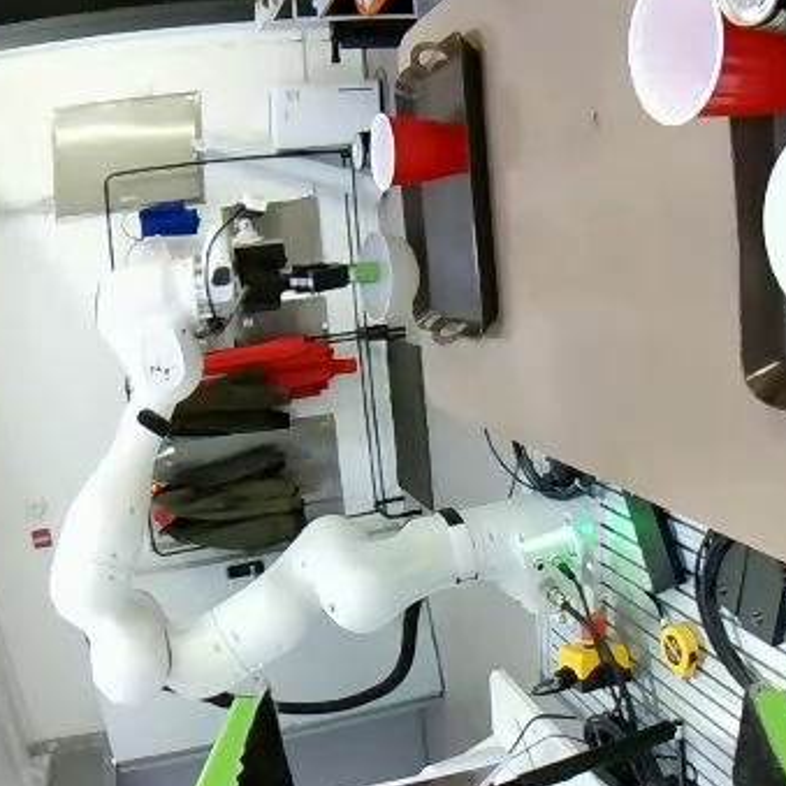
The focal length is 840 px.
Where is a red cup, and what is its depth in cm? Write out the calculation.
Position in the image: (411, 151)
Edge pixels: (369, 151), (467, 151)
Size in pixels = 467 - 369 = 98 px
Real size ≈ 12.1 cm
Depth = focal length · real size / size in pixels = 840 · 12.1 / 98 = 103.7 cm
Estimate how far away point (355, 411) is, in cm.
406.9
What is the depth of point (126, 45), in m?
3.522
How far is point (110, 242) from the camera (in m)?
3.778
